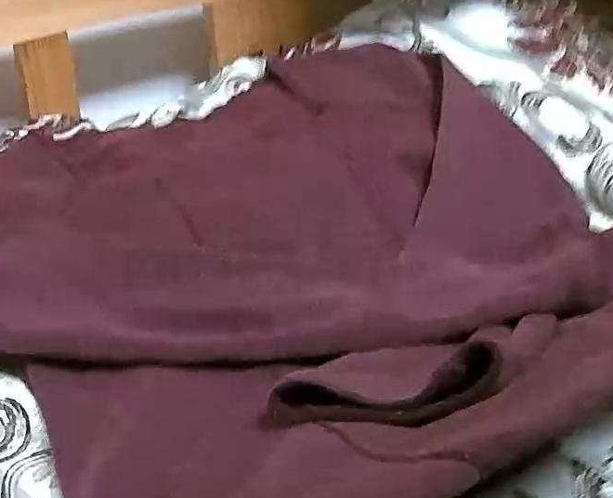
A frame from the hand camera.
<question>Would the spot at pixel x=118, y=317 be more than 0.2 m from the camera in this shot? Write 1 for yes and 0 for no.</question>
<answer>1</answer>
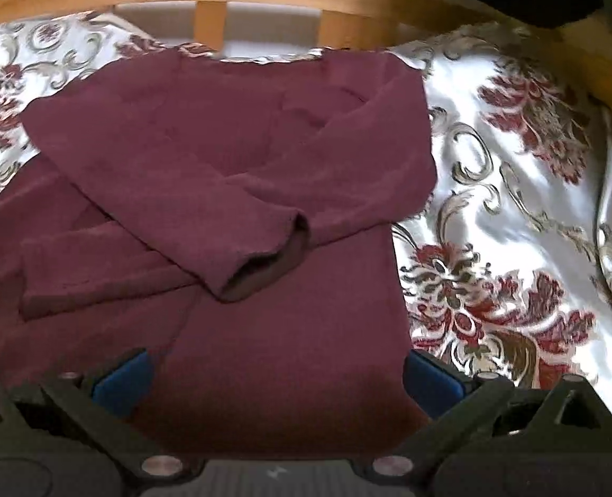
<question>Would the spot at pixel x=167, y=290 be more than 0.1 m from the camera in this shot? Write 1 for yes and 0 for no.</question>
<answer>1</answer>
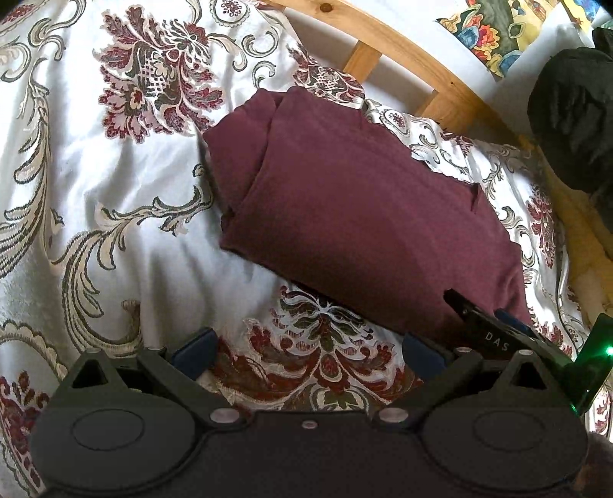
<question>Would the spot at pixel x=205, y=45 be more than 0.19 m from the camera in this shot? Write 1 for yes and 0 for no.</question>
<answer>1</answer>
